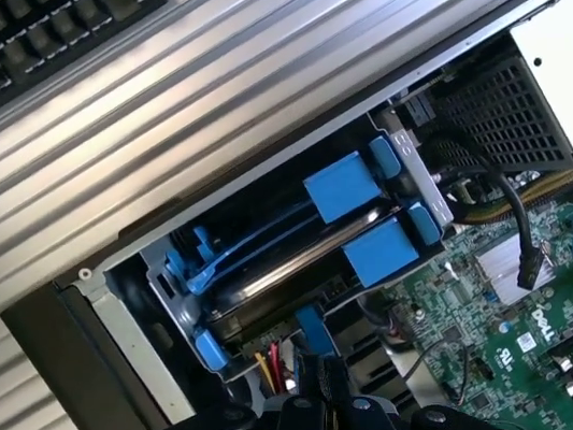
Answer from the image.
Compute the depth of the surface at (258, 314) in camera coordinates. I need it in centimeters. Roughly 18 centimeters.
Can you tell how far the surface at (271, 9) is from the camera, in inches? Roughly 13 inches from the viewpoint.
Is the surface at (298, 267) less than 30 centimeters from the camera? Yes
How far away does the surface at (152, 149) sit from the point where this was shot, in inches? Close to 13 inches.
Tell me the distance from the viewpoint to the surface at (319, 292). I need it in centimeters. Maybe 18 centimeters.
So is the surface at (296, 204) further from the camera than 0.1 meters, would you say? Yes
